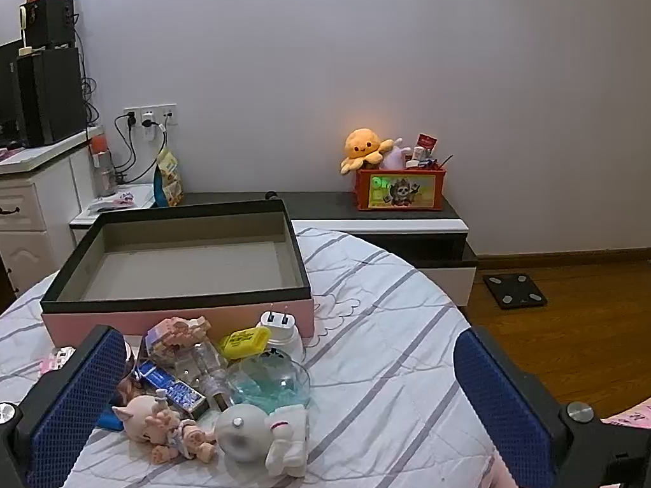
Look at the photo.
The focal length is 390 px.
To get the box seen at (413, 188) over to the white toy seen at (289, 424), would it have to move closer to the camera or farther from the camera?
Closer.
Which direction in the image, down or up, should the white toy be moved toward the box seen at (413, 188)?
Up.
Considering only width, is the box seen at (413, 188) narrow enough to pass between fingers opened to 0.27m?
Yes.
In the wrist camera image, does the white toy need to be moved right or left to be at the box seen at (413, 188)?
Right.
